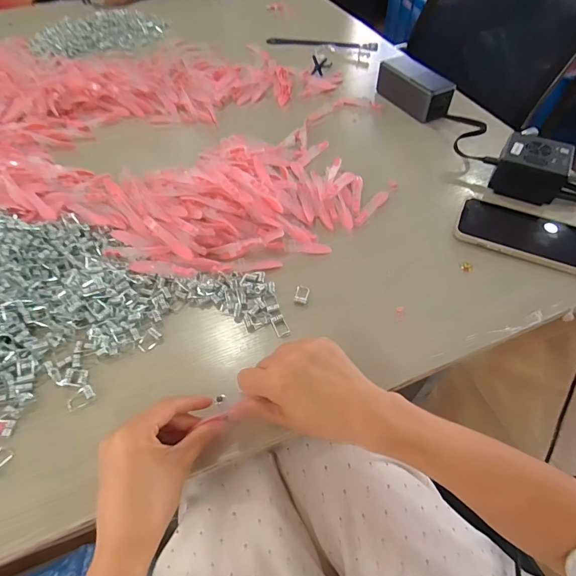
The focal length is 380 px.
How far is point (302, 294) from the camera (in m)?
0.411
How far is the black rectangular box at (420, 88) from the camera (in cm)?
61.7
